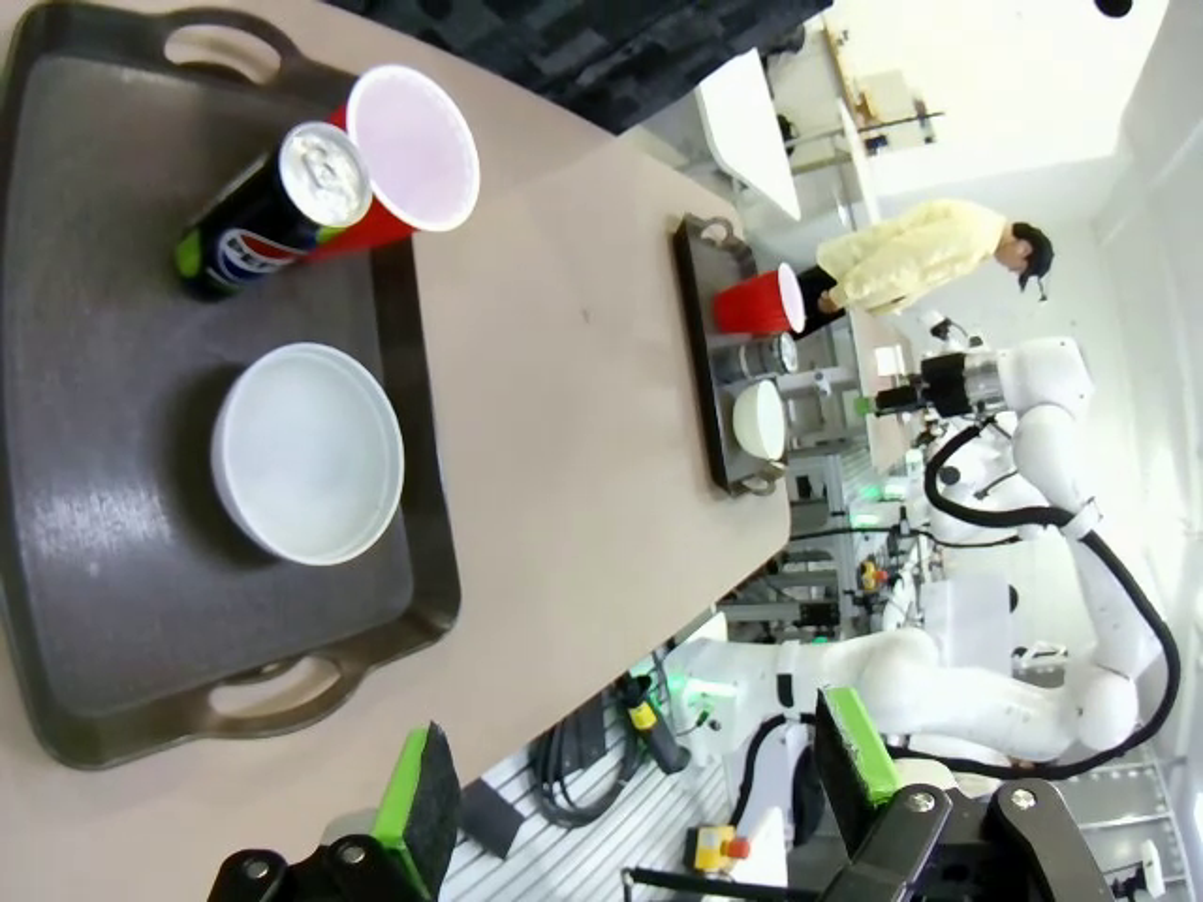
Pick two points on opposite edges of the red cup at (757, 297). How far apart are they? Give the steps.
Actual size ≈ 8.3 cm
Endpoints: (756, 277), (760, 333)
Size in the image = √((760 - 756)² + (333 - 277)²) = 56 px
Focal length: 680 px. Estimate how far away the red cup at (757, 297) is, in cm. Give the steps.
Depth = focal length · actual size / size in the image = 680 · 8.3 / 56 = 100.8 cm
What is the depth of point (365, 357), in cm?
44.4
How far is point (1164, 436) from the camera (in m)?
3.127
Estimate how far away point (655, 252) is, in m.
0.881
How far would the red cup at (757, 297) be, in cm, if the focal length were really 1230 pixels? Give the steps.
Depth = focal length · actual size / size in the image = 1230 · 8.3 / 56 = 182.3 cm
